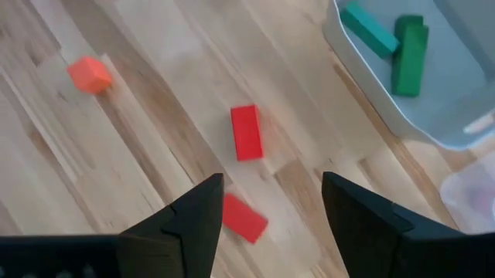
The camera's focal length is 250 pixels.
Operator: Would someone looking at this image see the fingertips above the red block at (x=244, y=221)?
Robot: Yes.
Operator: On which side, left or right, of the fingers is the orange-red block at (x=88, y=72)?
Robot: Left.
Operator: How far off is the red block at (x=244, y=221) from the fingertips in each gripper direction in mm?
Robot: 20 millimetres left, then 136 millimetres down, then 144 millimetres forward.
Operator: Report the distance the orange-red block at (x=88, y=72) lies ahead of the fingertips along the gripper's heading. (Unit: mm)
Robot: Roughly 206 millimetres.
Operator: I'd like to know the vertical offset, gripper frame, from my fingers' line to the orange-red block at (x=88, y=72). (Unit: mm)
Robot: 27 millimetres up.
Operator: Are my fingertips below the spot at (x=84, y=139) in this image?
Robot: Yes.
